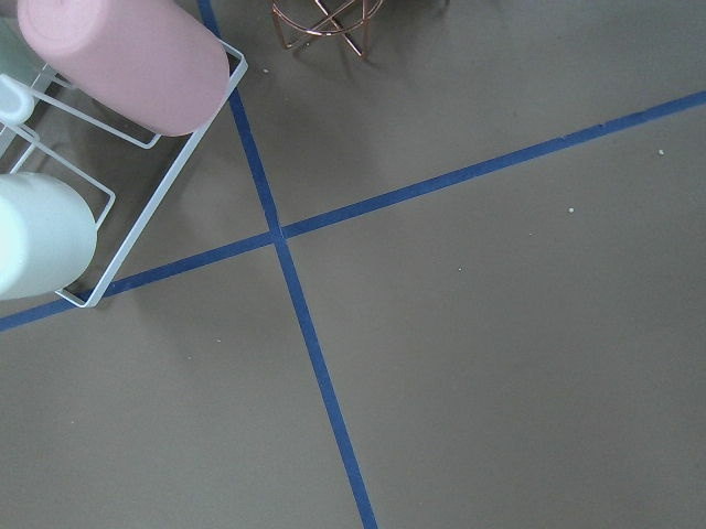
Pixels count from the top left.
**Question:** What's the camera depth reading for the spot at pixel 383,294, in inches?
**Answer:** 15.4

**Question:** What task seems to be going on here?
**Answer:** It may involve putting cups on a rack or taking them off, though no action is visible in the photo.

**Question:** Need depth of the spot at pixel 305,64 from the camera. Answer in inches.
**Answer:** 15.9

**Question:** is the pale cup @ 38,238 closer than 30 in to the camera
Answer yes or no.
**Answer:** yes

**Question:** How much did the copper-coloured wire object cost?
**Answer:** Can't tell from the photo.

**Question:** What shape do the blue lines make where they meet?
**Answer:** They cross each other to form a slightly tilted cross.

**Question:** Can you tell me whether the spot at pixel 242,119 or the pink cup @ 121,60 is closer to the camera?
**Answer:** pink cup @ 121,60

